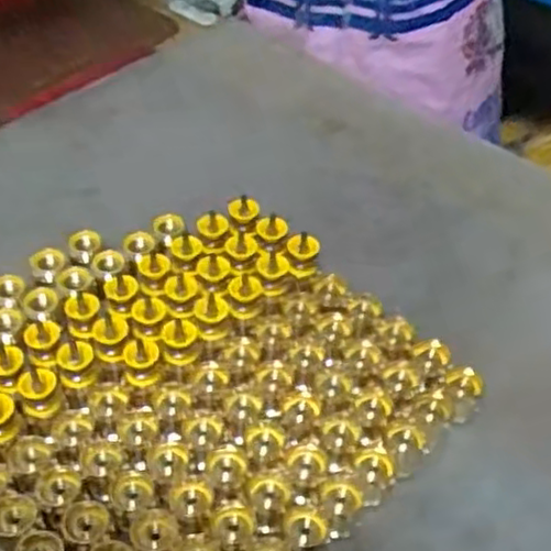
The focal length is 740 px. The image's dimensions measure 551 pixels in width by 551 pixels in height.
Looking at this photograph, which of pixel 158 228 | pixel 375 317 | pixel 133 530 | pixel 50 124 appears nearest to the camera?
pixel 133 530

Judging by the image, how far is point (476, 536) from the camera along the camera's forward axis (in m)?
0.47

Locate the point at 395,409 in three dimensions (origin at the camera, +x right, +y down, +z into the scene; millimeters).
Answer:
(82, 93, 509)

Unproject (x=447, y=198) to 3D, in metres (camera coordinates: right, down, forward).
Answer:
(0.158, -0.069, 0.704)

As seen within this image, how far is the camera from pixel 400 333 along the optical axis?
1.822ft

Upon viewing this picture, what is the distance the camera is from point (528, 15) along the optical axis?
1.39 metres

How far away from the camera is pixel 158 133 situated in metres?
0.75

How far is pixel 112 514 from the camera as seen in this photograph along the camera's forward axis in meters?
0.44

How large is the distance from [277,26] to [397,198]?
31.4 centimetres

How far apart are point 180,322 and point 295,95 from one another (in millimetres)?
390

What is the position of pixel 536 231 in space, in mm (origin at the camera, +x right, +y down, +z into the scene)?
(227, -37, 666)

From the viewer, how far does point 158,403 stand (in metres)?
0.50

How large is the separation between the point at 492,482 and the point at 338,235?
253 millimetres

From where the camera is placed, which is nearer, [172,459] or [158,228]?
[172,459]

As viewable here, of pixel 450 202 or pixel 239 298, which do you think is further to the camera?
pixel 450 202

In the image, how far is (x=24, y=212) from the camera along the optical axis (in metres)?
0.67

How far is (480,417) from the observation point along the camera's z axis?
52.8 cm

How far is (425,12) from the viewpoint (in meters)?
0.80

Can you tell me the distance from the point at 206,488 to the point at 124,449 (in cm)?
6.1

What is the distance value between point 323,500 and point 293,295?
0.17 m

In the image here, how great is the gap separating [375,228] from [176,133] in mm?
226

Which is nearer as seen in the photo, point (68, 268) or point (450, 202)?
point (68, 268)

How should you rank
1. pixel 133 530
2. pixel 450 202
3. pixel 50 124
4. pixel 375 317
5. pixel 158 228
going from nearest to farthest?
pixel 133 530 < pixel 375 317 < pixel 158 228 < pixel 450 202 < pixel 50 124
